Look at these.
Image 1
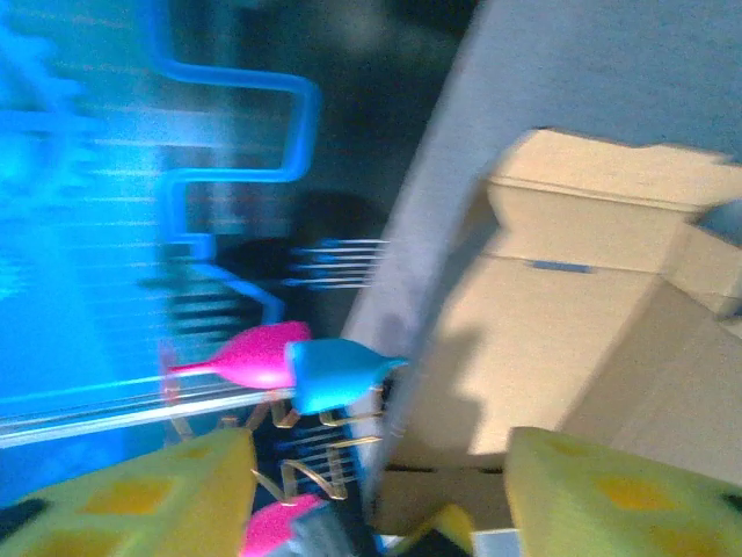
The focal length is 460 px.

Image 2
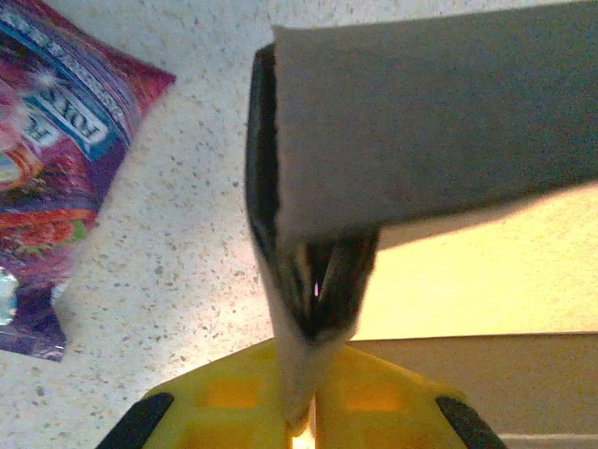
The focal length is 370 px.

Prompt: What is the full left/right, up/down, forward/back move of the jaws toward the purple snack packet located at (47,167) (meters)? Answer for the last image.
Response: Left 0.104m, up 0.027m, forward 0.070m

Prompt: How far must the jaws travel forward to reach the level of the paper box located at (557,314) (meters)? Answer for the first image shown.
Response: 0.160m

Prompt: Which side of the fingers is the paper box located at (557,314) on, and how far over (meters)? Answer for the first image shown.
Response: Right 0.105m

